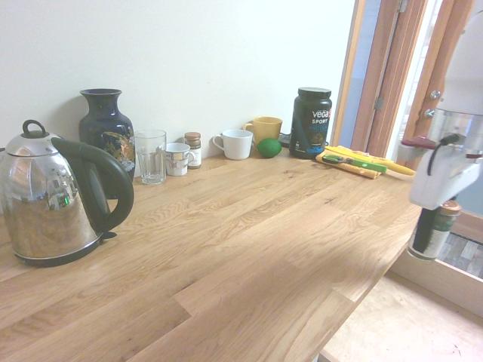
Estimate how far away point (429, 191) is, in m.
0.39
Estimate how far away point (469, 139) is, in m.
0.40
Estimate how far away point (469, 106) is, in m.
0.39
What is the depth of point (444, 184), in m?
0.39
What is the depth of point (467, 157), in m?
0.41
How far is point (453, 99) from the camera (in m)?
0.40
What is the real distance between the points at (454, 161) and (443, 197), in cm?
5.3
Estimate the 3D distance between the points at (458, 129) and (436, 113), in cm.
4.2
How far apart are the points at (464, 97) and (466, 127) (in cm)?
3.9
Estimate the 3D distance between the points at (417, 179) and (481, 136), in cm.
9.7
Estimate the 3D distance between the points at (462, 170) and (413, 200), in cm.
10.2
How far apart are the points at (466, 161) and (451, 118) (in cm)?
6.6
